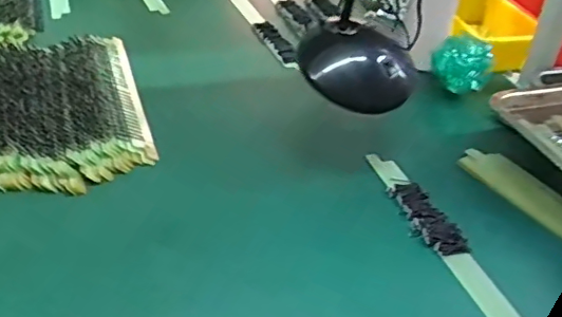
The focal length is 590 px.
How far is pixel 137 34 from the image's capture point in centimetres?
98.8

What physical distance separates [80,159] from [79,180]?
0.026 metres

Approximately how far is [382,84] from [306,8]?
449mm

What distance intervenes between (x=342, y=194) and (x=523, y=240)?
0.635ft

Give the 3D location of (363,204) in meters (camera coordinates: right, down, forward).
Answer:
(0.092, 0.051, 0.653)

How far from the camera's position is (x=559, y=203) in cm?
66.8

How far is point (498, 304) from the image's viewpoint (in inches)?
21.88

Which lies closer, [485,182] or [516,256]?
[516,256]

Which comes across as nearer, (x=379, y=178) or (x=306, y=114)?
(x=379, y=178)

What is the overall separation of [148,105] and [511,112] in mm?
458

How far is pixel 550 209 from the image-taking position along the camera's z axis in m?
0.654

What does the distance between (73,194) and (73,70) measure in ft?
0.736

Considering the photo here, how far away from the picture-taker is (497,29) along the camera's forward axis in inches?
42.37

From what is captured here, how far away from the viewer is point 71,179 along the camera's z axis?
628 mm

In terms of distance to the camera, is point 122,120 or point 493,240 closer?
point 493,240

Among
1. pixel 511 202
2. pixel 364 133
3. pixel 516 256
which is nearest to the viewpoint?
pixel 516 256

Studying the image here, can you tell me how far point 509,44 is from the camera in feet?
2.921

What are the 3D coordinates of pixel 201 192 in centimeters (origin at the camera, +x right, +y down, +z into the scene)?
(-8.9, 3.8, 66.2)

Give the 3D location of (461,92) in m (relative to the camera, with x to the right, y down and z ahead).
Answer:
(0.253, -0.093, 0.831)

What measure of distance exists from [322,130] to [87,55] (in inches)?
13.63

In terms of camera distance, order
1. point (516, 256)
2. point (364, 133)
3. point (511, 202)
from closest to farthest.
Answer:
point (516, 256)
point (511, 202)
point (364, 133)

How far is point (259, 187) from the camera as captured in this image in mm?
677

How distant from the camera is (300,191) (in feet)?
2.204
